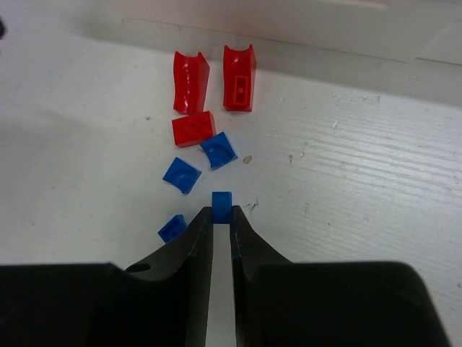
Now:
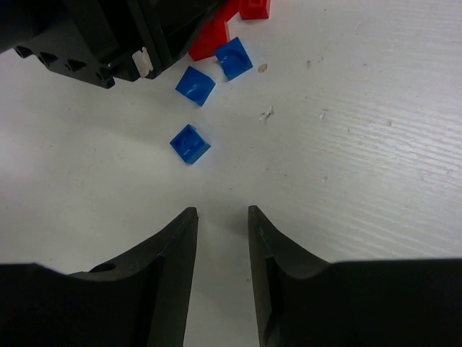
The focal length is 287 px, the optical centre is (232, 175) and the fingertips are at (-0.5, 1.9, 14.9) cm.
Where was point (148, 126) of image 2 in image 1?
[135, 211]
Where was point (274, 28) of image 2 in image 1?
[257, 121]
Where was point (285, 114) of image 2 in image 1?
[269, 206]
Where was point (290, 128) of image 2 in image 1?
[274, 220]
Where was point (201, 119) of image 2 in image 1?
[187, 205]
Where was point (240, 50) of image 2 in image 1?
[225, 145]
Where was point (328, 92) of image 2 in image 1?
[310, 186]
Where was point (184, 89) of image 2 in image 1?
[171, 179]
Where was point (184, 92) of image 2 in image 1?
[171, 181]
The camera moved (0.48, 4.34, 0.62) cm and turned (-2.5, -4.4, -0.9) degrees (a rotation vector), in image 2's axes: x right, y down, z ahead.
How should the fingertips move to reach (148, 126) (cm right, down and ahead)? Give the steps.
Same point in image 1: (135, 211)
Lens distortion: small
Corrected for the turn = (135, 211) rotated by (2.5, 4.4, 0.9) degrees = (159, 196)
Shift in y = 196 - 126 = 70 px
Pixels from centre = 196 - 175 = 21 px
Depth = (focal length * move down - pixels from centre * move ahead) / shift = (287 * 4.34 - 21 * 0.62) / 70 = (1245.58 - 13.02) / 70 = 1232.56 / 70 = 17.6 cm
Right of the camera = (x - centre x) * depth / focal length = (148 - 232) * 17.6 / 287 = -5.2 cm
Down from the camera = (y - centre y) * depth / focal length = (126 - 175) * 17.6 / 287 = -3.0 cm
Offset = (right, down, depth) - fingertips = (-5.2, -3.0, 17.6) - (-0.5, 1.9, 14.9) = (-4.7, -4.9, 2.7) cm
Would closing now pinch that exact spot? no
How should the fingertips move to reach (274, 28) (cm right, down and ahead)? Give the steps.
Same point in image 1: (257, 121)
Lens distortion: small
Corrected for the turn = (257, 121) rotated by (2.5, 4.4, 0.9) degrees = (281, 108)
Shift in y = 108 - 28 = 80 px
Pixels from centre = 108 - 175 = -67 px
Depth = (focal length * move down - pixels from centre * move ahead) / shift = (287 * 4.34 - (-67) * 0.62) / 80 = (1245.58 - (-41.54)) / 80 = 1287.12 / 80 = 16.1 cm
Right of the camera = (x - centre x) * depth / focal length = (274 - 232) * 16.1 / 287 = 2.4 cm
Down from the camera = (y - centre y) * depth / focal length = (28 - 175) * 16.1 / 287 = -8.2 cm
Offset = (right, down, depth) - fingertips = (2.4, -8.2, 16.1) - (-0.5, 1.9, 14.9) = (2.9, -10.1, 1.2) cm
Would closing now pinch that exact spot? no
